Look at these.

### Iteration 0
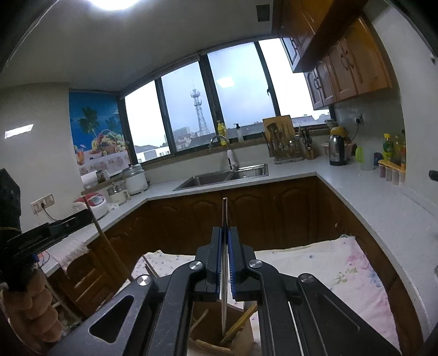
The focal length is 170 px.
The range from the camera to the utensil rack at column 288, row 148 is 1.45 m.

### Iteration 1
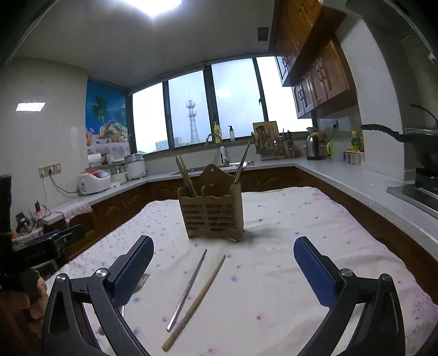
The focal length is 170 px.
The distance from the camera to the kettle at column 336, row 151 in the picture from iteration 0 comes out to 1.05 m.
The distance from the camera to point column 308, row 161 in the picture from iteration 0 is 1.37 m.
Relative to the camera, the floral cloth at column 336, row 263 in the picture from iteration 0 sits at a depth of 0.37 m.
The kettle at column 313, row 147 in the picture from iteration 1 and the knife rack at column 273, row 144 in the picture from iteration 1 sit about 0.50 m from each other.
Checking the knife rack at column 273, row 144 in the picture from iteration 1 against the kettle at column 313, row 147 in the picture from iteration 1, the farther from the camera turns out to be the knife rack.
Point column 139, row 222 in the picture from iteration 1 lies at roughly 0.61 m from the camera.
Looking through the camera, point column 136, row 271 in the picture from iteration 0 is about 0.56 m away.
